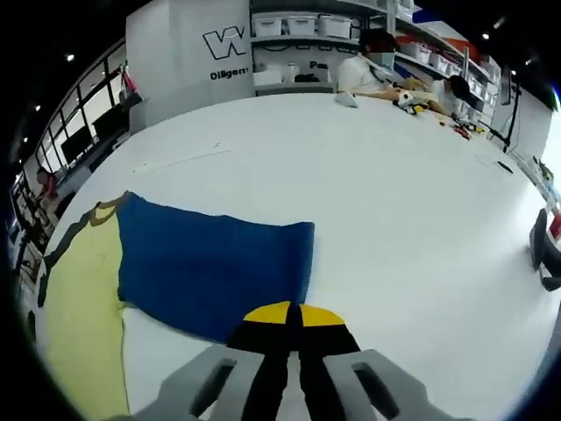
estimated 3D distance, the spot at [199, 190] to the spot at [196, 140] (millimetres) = 226
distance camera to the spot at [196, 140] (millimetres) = 368
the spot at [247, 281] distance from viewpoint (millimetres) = 134
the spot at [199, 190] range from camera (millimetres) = 228
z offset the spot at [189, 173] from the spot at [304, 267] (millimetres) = 128
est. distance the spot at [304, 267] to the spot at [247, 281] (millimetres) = 45
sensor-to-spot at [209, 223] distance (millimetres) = 179
